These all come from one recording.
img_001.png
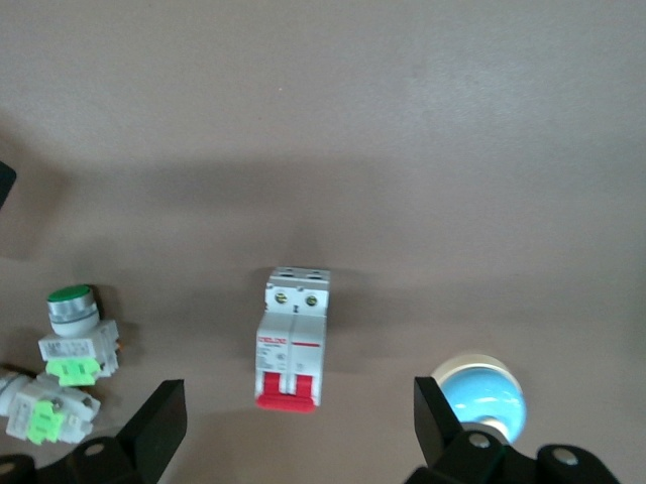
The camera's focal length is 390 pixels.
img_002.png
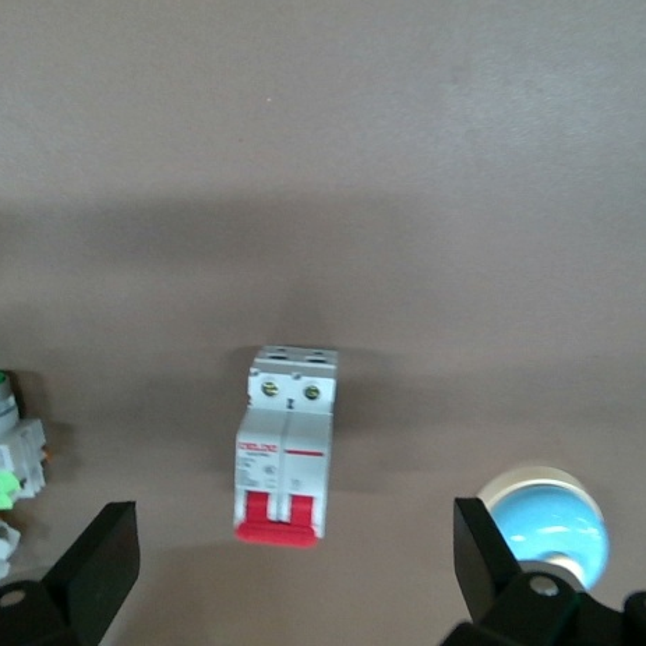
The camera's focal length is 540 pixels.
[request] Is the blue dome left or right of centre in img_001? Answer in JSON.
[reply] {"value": "right"}
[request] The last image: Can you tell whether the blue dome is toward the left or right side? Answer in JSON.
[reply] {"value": "right"}
